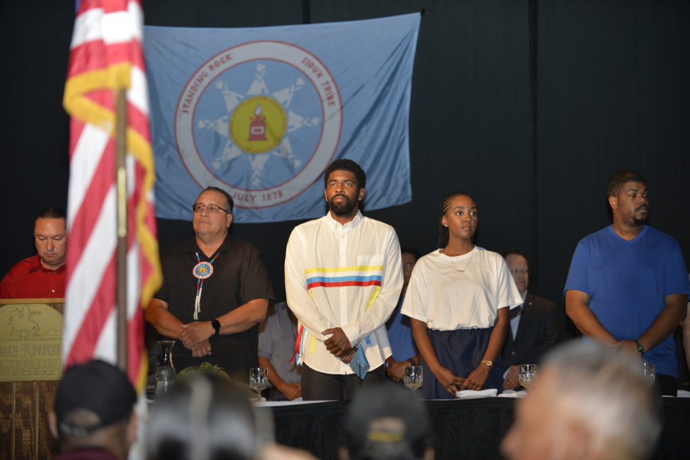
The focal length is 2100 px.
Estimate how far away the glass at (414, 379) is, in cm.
965.0
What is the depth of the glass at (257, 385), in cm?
965.0
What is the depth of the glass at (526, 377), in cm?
965.0
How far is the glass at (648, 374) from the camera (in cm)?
965.0
